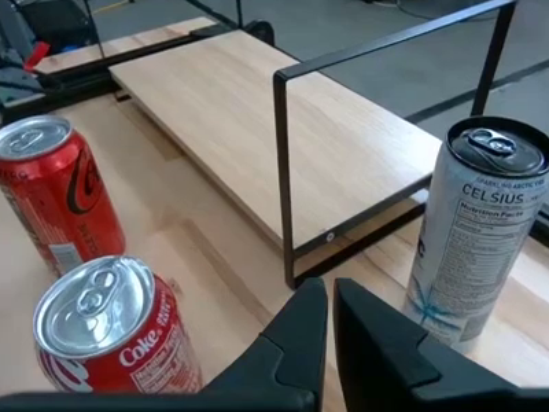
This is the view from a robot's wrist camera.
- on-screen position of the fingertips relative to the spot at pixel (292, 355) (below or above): Above.
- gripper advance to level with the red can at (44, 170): 19.3 cm.
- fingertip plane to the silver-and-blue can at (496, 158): 11.7 cm.
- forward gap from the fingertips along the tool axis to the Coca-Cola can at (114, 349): 6.0 cm.
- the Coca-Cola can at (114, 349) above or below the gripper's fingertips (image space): Below.
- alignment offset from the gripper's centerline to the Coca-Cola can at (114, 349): Left by 8.6 cm, down by 5.8 cm.
